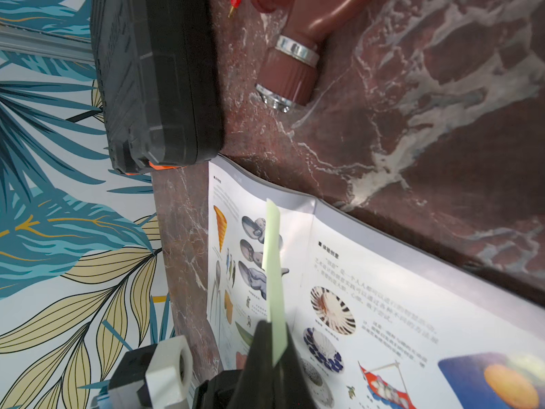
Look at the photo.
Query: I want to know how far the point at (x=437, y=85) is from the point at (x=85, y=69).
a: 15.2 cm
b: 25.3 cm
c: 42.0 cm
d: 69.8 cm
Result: d
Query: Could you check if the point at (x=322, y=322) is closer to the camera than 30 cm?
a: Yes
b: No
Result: a
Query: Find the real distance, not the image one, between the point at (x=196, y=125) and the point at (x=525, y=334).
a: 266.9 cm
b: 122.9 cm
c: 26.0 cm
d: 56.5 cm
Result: c
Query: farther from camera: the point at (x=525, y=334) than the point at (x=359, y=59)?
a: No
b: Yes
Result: a
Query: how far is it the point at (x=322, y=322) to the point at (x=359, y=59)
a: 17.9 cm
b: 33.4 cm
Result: a
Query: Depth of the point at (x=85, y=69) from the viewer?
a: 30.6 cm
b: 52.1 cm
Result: b
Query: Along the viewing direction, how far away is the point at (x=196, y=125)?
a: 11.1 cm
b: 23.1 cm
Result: b
